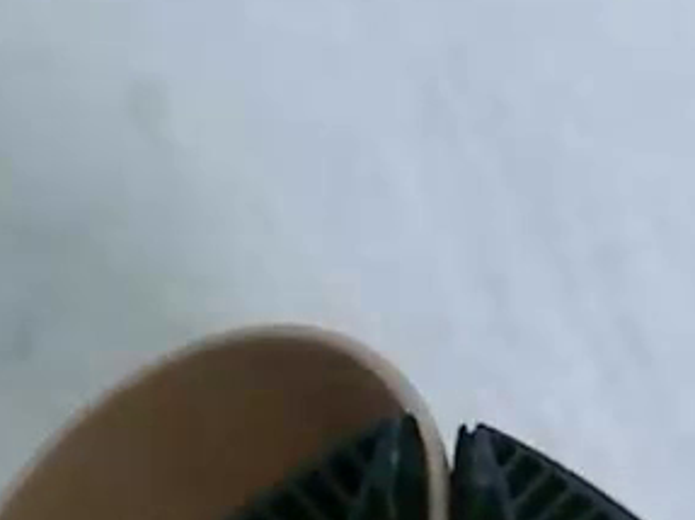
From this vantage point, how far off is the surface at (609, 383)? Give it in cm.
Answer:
Estimated at 25.3 cm.
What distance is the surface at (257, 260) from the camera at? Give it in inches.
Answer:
Somewhere near 10.3 in.
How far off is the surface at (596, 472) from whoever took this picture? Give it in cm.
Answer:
Its depth is about 25.6 cm.
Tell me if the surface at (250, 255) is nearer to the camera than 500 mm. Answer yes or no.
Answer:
Yes.
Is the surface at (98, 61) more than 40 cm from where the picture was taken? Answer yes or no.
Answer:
No.
